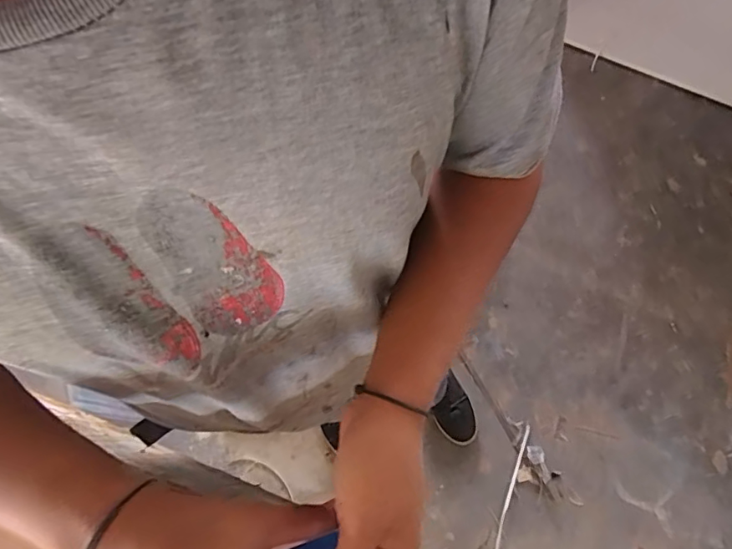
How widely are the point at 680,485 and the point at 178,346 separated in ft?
4.676

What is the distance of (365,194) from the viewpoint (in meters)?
0.237

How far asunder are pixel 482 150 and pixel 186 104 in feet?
0.678

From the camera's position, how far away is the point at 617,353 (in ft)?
4.411

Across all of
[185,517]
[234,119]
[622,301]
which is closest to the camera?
[234,119]

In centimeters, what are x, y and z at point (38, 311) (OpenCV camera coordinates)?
(-13.9, 1.6, 23.0)

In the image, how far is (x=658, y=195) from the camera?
1.524 m

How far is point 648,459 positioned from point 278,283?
1358mm

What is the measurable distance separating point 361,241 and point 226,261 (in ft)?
0.218

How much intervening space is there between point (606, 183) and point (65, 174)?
1623 mm

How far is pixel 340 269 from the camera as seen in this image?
0.273m

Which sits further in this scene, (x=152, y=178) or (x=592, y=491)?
(x=592, y=491)

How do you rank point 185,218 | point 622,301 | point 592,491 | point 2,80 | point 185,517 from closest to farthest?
point 2,80, point 185,218, point 185,517, point 592,491, point 622,301

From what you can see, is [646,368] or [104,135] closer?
[104,135]

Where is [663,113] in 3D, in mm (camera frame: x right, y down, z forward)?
(1009, -545, 1618)

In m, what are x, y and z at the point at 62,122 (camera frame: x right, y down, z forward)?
(-0.099, -0.050, 0.176)

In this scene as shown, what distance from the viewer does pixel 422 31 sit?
0.687ft

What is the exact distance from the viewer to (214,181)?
208 mm

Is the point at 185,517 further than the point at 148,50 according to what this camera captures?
Yes

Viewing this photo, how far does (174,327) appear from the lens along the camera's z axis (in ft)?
0.899

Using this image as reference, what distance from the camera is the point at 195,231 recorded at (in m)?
0.229

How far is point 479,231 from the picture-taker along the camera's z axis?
1.157ft

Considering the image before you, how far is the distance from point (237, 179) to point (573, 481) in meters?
1.329
